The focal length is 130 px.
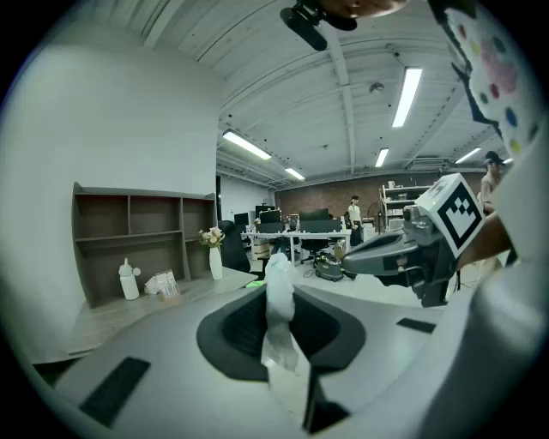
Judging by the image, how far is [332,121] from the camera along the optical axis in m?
2.015

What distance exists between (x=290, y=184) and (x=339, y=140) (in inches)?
120.73

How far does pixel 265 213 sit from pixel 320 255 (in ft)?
5.543

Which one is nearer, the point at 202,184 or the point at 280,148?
the point at 202,184

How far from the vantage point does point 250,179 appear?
4725 millimetres

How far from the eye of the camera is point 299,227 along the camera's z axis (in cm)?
289.1

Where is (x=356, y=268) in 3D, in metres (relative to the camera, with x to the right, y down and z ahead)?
(0.112, 0.067, 0.154)

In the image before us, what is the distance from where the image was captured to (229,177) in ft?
14.648

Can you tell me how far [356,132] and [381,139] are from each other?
82.7 cm

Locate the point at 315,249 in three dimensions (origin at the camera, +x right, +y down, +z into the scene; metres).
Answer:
(0.889, 0.629, 2.698)

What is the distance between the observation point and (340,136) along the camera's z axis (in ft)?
8.242

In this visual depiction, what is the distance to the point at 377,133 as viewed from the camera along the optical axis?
7.034 ft

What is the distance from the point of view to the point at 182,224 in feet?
2.313

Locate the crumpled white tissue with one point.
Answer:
(279, 295)

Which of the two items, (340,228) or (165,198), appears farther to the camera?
(340,228)

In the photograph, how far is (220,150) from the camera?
2.732 meters

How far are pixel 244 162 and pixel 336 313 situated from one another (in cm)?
385.6

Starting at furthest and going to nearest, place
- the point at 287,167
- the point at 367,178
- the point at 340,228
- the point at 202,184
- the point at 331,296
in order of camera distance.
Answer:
1. the point at 367,178
2. the point at 287,167
3. the point at 340,228
4. the point at 202,184
5. the point at 331,296
